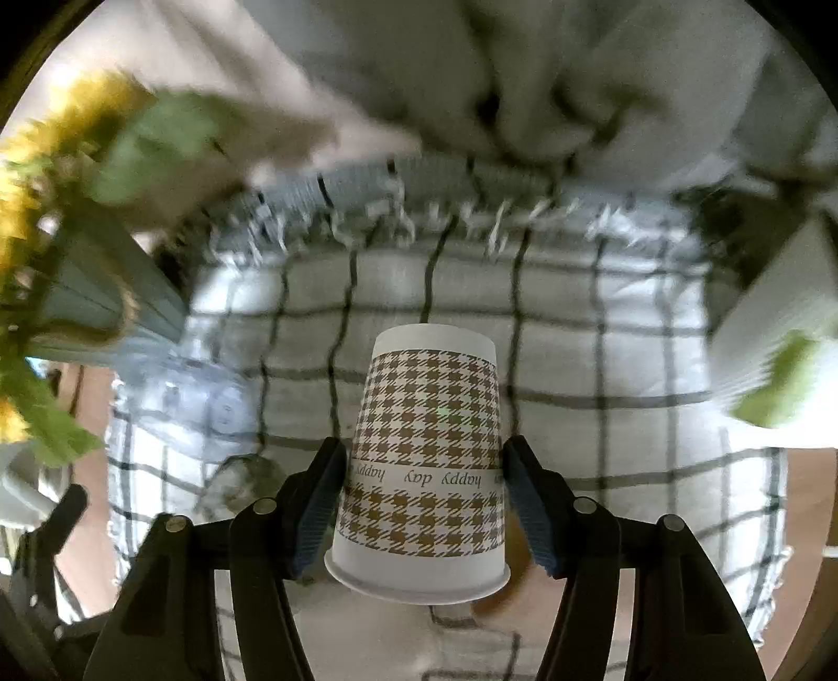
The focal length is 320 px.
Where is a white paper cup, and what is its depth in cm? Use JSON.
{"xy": [427, 456], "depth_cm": 9.6}
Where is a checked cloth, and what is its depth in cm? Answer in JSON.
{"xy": [603, 367], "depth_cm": 19.1}
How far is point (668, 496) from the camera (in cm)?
15.6
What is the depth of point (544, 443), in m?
0.183
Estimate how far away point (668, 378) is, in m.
0.180
